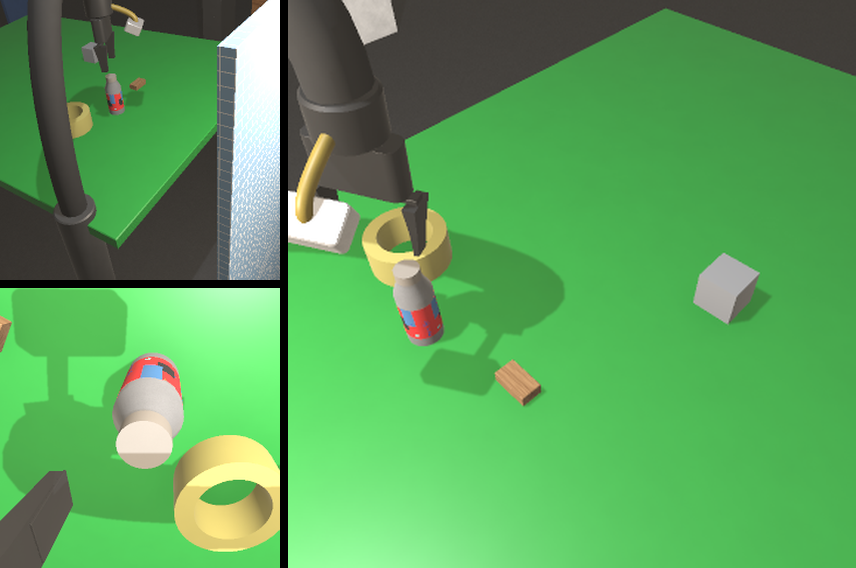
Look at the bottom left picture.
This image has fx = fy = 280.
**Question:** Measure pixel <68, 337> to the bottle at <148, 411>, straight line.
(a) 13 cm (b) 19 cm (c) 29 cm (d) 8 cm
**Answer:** a

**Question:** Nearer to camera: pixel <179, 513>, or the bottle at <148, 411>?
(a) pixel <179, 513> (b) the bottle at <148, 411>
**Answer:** b

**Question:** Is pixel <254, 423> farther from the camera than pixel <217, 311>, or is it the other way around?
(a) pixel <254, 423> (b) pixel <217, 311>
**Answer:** a

